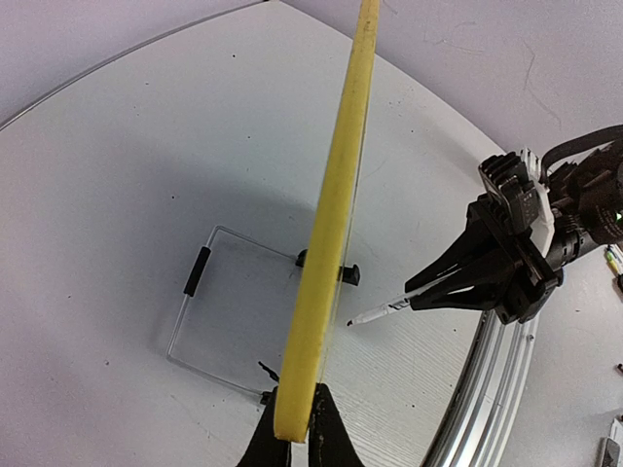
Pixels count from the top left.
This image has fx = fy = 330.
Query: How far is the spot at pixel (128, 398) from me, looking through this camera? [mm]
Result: I'd say 254 mm.
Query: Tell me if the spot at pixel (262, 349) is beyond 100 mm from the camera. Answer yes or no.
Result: Yes
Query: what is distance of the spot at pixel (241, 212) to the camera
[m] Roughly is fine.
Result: Somewhere near 0.39 m.
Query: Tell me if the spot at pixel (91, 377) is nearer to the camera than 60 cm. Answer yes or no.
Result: Yes
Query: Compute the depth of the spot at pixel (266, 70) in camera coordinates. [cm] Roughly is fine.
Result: 53 cm from the camera.
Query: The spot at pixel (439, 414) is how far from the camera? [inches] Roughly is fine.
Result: Maybe 13 in.
